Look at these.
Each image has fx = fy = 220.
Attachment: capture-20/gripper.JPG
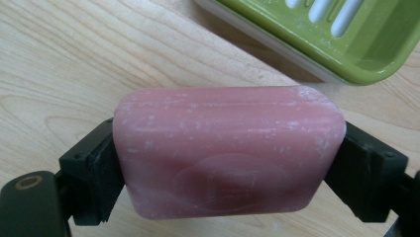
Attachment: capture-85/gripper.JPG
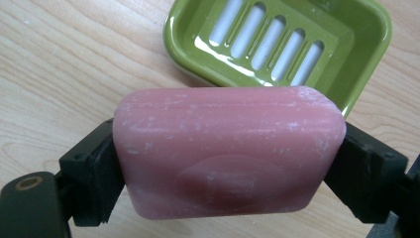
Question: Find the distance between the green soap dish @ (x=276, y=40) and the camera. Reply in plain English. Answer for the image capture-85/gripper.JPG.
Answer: That's 0.150 m.

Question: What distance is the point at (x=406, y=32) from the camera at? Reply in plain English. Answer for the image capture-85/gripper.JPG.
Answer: It's 0.176 m away.

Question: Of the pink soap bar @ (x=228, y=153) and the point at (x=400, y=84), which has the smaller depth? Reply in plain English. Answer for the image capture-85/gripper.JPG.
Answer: The nearer one is the pink soap bar @ (x=228, y=153).

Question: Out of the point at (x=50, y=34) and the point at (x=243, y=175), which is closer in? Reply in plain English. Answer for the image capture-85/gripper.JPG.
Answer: Pretty sure it's the point at (x=243, y=175).

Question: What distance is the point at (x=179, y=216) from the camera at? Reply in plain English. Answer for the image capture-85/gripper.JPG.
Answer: 0.082 m.

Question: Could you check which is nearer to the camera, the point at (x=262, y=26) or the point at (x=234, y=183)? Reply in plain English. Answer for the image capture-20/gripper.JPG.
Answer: The point at (x=234, y=183) is nearer the lens.

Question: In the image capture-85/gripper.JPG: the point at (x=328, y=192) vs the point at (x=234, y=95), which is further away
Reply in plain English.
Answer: I think the point at (x=328, y=192).

